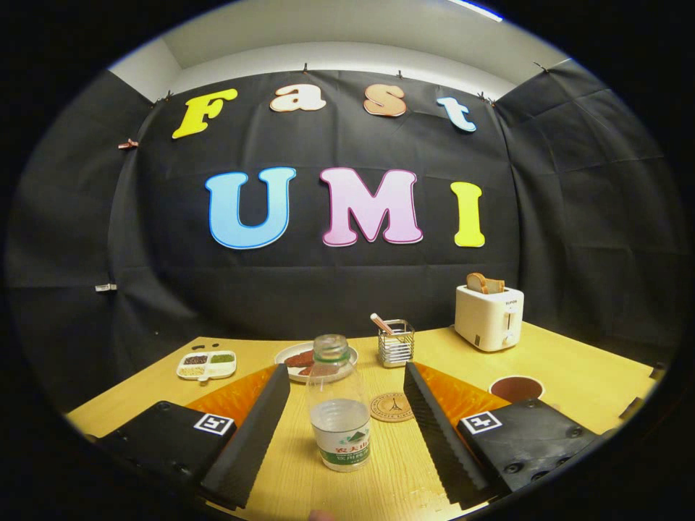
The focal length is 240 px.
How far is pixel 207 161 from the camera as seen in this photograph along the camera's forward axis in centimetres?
67.5

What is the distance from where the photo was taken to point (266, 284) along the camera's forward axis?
692mm

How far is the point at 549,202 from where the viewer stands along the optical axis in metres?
0.757

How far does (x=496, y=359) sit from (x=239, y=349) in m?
0.682

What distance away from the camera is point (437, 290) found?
782 mm

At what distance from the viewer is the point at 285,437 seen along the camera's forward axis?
0.803 feet

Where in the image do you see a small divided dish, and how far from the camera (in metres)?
(206,365), 0.436 metres

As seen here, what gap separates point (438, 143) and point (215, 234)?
0.931 meters

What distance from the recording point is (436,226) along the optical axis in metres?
0.792

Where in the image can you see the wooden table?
(577, 368)

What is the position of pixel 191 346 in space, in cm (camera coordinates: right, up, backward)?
(-48.9, -29.8, -57.5)

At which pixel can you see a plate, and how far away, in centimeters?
[287,353], 54.3 centimeters

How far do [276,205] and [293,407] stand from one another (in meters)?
0.629

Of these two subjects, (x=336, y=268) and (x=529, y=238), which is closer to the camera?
(x=336, y=268)

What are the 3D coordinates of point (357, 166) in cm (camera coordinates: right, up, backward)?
(3.2, 36.8, -75.2)

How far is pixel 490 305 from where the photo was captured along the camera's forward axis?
46.6cm

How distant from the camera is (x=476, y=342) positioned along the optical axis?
1.674 feet

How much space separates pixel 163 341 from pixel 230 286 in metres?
0.418

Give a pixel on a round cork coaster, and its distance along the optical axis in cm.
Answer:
(392,407), 31.2 cm

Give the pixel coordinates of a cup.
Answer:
(516, 389)

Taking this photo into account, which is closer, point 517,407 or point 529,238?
point 517,407

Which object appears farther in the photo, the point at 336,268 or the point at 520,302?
the point at 336,268

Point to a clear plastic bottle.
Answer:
[339, 404]
